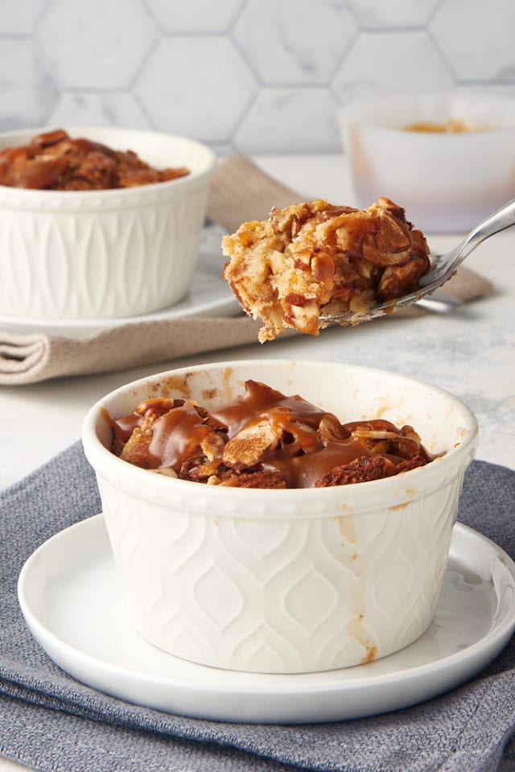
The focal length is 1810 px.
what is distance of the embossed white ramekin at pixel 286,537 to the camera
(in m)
roughly 0.454 m
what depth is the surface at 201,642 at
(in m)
roughly 0.470 m
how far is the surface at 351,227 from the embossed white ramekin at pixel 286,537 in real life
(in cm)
roughly 10.3 cm
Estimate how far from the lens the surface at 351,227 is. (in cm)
roughly 51.3 cm
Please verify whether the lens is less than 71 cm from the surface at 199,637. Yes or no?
yes
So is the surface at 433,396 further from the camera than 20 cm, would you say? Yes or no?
yes
